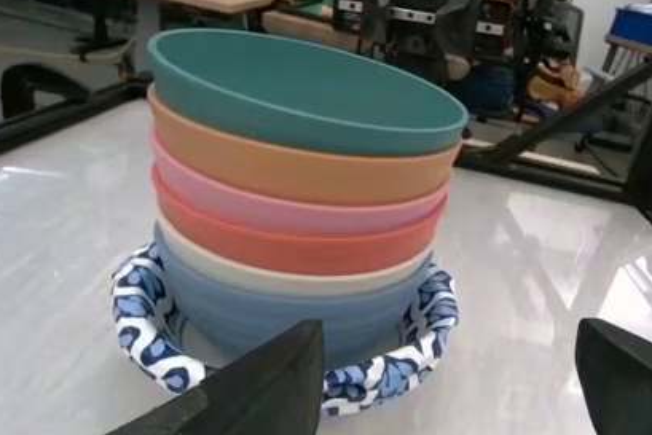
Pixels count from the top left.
fingers-to-green bowl near (276,90) vertical offset, tool frame: 4 cm up.
gripper advance to level with the green bowl near (276,90): 20 cm.
distance, fingertips to the orange bowl near (268,169): 11 cm.
tool tip to the pink bowl near (247,209): 12 cm.
the blue-patterned bowl near (375,380) left or right of hand: Left.
